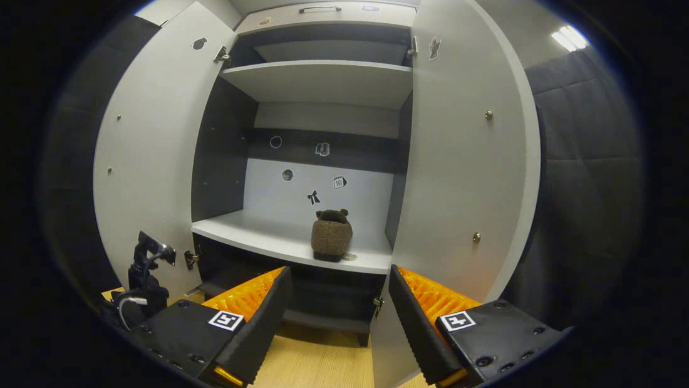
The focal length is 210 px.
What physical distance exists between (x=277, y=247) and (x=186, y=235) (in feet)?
0.797

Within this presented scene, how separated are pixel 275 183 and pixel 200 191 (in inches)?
10.31

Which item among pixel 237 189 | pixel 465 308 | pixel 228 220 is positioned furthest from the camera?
pixel 237 189

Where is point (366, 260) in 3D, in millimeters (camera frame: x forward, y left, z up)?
(404, -47, -160)

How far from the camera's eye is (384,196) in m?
0.631

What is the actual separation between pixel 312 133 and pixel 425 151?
1.452ft

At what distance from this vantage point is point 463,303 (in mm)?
85

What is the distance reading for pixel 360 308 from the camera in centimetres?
45.1

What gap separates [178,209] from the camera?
34.2cm

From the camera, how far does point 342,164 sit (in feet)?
2.061

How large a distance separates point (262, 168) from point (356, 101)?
0.401 metres

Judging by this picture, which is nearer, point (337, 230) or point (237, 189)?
point (337, 230)

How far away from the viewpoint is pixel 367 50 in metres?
0.455

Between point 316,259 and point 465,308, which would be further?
point 316,259

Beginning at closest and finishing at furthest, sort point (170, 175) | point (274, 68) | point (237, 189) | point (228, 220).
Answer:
point (170, 175), point (274, 68), point (228, 220), point (237, 189)

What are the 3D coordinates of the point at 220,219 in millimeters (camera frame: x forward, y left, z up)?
(494, 357, -87)

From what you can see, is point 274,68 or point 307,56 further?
point 307,56

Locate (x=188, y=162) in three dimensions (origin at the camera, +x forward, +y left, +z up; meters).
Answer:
(0.362, 0.366, 0.081)

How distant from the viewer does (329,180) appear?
636 mm

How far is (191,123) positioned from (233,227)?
318 mm

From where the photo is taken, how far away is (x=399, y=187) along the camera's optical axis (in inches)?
20.19

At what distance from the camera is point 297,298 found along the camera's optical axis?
0.467m

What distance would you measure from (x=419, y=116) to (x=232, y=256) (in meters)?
0.699
